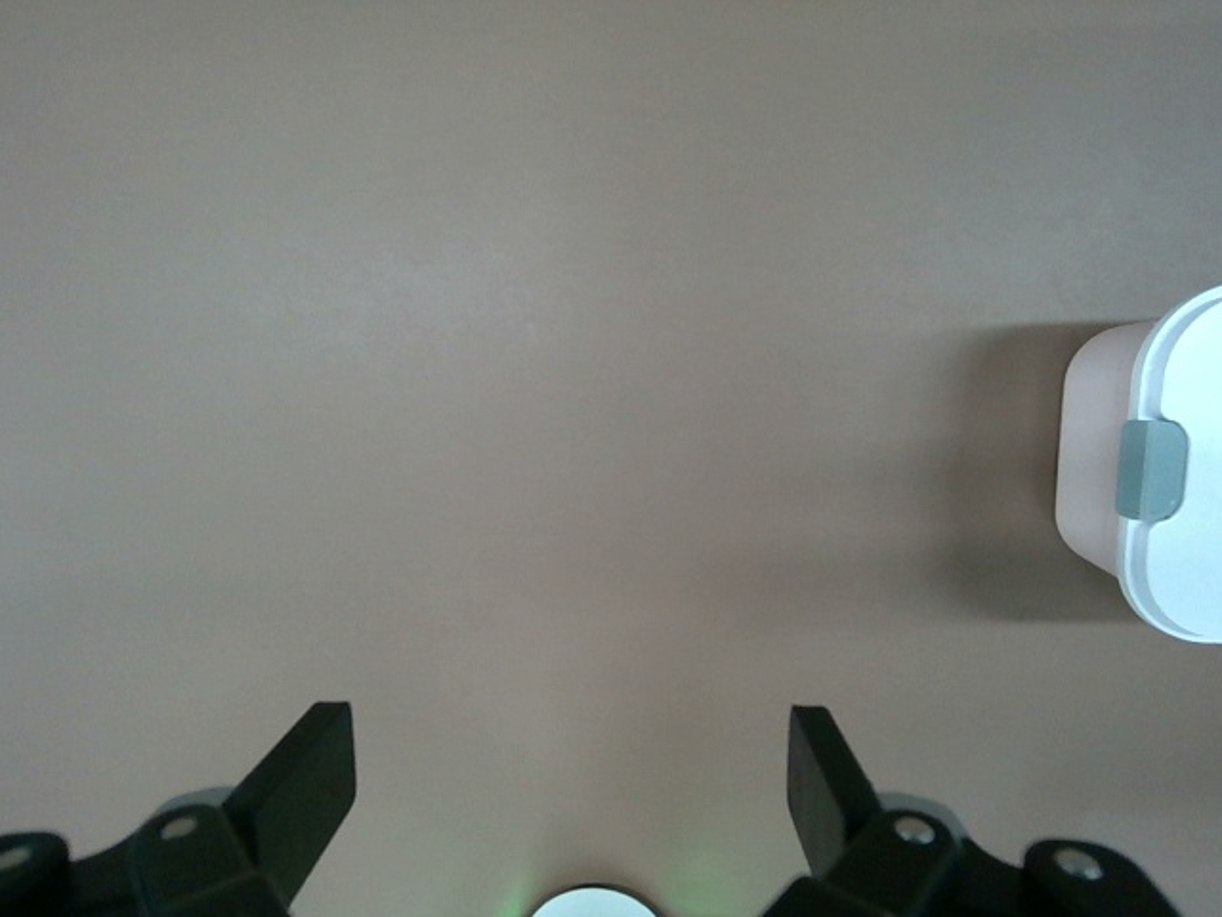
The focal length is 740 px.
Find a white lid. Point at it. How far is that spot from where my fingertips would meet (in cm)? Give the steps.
Where the fingertips would meet: pixel (570, 746), depth ≈ 16.4 cm
White lid: pixel (1169, 495), depth ≈ 47.3 cm
Forward = object depth - fingertip depth = 47.3 - 16.4 = 30.9 cm
Right of the fingertips ≈ 36.7 cm
Down from the fingertips ≈ -4.4 cm
Straight-line distance = √(forward² + right² + down²) = √(30.9² + 36.7² + (-4.4)²) = 48.2 cm
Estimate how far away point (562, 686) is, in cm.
67.8
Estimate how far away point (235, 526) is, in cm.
66.9
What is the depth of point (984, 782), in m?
0.673
